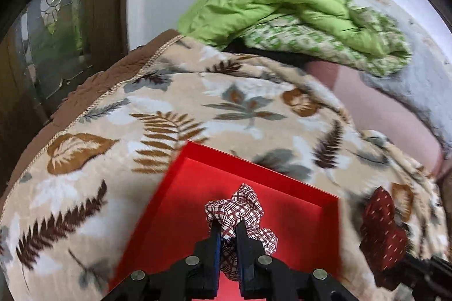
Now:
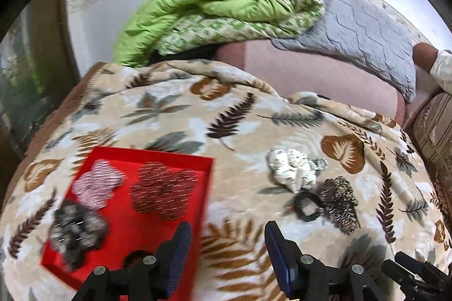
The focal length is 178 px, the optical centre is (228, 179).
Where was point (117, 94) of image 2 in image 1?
[193, 74]
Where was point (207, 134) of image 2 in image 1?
[313, 161]
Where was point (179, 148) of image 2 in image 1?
[290, 171]
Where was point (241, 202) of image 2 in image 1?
[348, 243]
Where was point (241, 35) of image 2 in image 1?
[336, 57]
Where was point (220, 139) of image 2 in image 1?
[325, 170]
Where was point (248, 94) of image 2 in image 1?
[334, 122]
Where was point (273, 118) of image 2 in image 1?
[356, 155]
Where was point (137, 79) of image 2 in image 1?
[224, 65]
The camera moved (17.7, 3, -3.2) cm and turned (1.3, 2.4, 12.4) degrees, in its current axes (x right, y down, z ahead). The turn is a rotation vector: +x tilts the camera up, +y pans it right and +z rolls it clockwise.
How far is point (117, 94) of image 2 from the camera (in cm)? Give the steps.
Same point in image 1: (193, 74)
Lens distortion: too large to triangulate
Depth ≈ 40.1 cm
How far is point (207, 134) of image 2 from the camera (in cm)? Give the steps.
Same point in image 1: (313, 161)
Lens distortion: too large to triangulate
Depth ≈ 34.4 cm
